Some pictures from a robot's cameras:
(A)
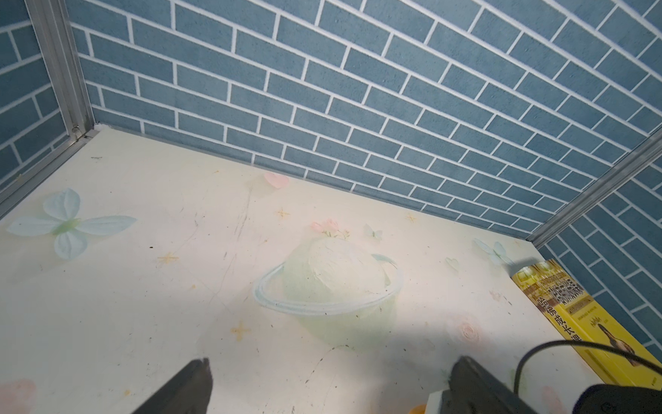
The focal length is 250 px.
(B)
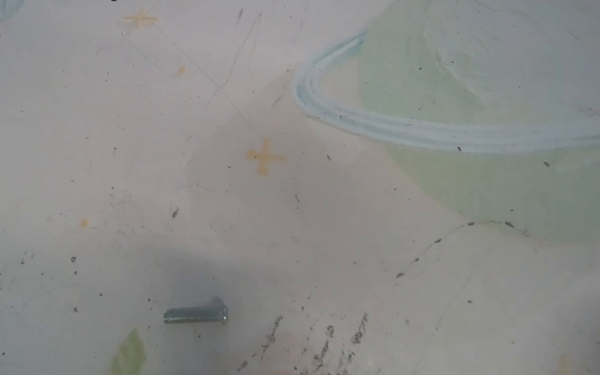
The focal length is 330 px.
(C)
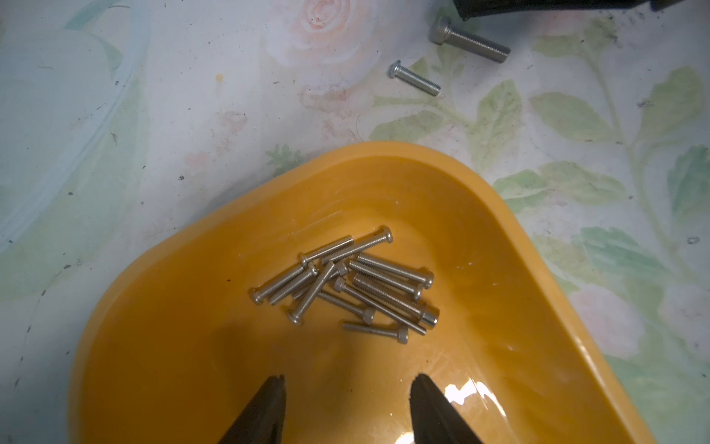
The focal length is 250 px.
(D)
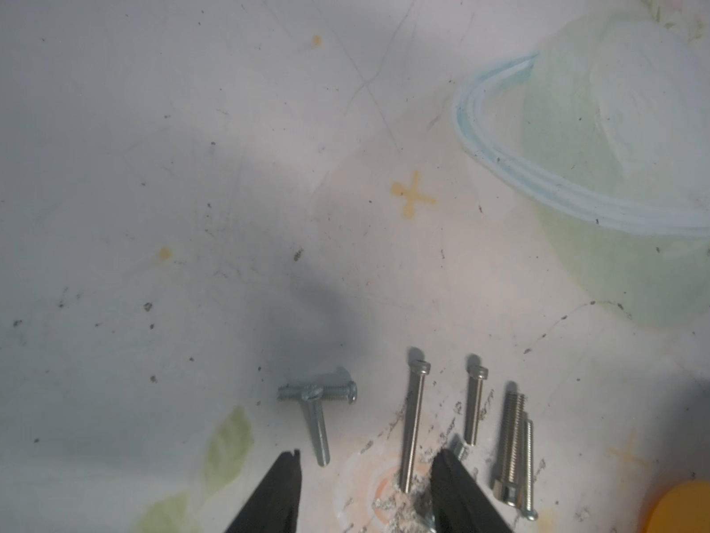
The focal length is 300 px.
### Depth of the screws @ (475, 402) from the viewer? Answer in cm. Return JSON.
{"estimate_cm": 14}

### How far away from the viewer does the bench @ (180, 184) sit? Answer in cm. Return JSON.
{"estimate_cm": 13}

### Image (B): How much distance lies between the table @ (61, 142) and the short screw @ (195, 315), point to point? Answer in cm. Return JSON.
{"estimate_cm": 13}

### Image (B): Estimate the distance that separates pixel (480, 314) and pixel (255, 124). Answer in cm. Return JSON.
{"estimate_cm": 16}

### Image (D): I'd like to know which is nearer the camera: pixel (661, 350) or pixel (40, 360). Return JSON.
{"estimate": "pixel (40, 360)"}

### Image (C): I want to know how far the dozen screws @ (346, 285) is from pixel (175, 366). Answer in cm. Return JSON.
{"estimate_cm": 9}

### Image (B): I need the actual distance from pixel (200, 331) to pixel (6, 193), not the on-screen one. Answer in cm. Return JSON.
{"estimate_cm": 14}

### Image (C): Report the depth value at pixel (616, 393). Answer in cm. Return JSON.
{"estimate_cm": 7}

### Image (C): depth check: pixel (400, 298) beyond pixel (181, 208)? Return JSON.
{"estimate": false}

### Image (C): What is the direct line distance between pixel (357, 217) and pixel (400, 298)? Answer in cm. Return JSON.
{"estimate_cm": 5}

